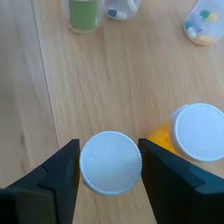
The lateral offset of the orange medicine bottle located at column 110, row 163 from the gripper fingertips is 3 mm left.
